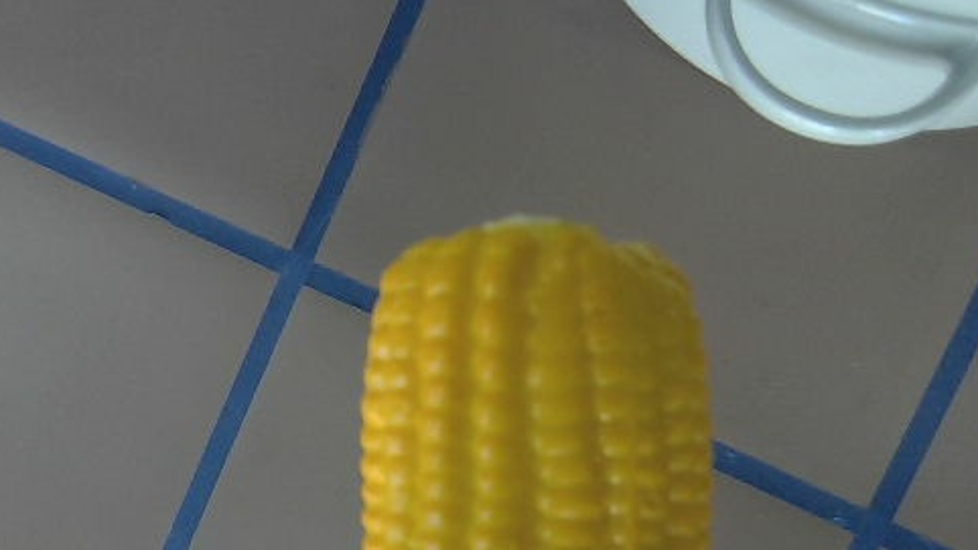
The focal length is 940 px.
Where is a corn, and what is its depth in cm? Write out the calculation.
Position in the image: (536, 406)
Endpoints: (364, 546), (705, 546)
Span in pixels = 705 - 364 = 341 px
Physical span ~ 5.0 cm
Depth = focal length * physical span / span in pixels = 940 * 5.0 / 341 = 13.8 cm
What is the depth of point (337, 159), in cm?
36.1
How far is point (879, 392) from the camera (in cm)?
34.2
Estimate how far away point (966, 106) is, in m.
0.28
